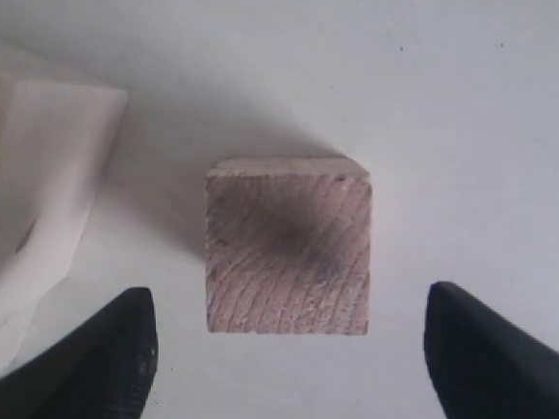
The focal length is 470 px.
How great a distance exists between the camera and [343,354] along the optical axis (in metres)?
0.204

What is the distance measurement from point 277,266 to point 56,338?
11.8cm

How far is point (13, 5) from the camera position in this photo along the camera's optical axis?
177 mm

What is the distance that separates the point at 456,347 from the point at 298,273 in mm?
53

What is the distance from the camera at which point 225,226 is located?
14.1 cm

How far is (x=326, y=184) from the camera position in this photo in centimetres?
13.9

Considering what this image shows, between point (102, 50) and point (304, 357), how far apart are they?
5.84 inches

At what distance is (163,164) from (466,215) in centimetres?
12.3

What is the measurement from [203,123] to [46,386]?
12.5cm

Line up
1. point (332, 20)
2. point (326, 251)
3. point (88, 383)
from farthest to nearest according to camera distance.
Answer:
point (332, 20), point (326, 251), point (88, 383)

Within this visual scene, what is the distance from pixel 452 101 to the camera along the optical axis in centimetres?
18.2

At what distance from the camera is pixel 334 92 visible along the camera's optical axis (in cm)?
18.3

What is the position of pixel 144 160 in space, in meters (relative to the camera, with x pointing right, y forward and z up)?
(-0.054, 0.189, 0.020)

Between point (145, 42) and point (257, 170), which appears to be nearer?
point (257, 170)

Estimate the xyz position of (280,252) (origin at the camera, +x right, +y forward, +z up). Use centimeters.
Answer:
(0.0, 14.3, -1.3)

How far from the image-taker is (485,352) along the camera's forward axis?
0.090 metres

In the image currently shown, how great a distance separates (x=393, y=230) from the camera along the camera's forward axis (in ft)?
0.632

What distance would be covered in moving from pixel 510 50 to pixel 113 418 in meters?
0.178

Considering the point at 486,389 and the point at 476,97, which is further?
the point at 476,97

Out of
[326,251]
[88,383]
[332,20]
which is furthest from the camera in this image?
[332,20]

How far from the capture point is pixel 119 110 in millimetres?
179

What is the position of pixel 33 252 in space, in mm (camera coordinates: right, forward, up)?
(-77, 151, -13)
